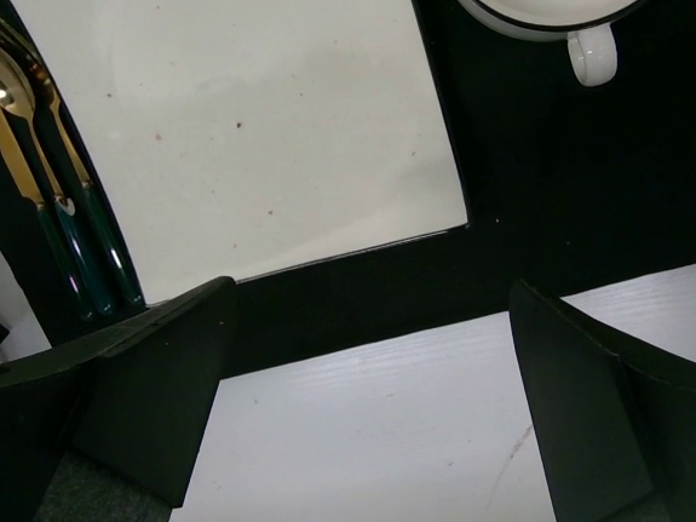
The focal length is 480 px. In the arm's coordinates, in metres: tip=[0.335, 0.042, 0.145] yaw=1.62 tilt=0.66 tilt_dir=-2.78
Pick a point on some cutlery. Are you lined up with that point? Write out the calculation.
Cutlery: pixel (13, 97)
Where the gripper would land, going straight down: (426, 215)
Gap right in the picture ~ -0.255 m
Gap up in the picture ~ 0.062 m
Picture right, in the arm's axes = (cos(yaw), sin(yaw)) = (cos(1.62), sin(1.62)) = (-0.049, 0.999)
Picture up, in the arm's axes = (-sin(yaw), cos(yaw)) = (-0.999, -0.049)
Move = gap right * picture right + gap up * picture up = -0.255 * (-0.049, 0.999) + 0.062 * (-0.999, -0.049) = (-0.049, -0.258) m
Goal = tip + move = (0.335, 0.042) + (-0.049, -0.258) = (0.286, -0.216) m
Distance to move = sqrt((-0.049)**2 + (-0.258)**2) = 0.263 m
Lined up (within 0.02 m)? 0.263 >= 0.02, so no
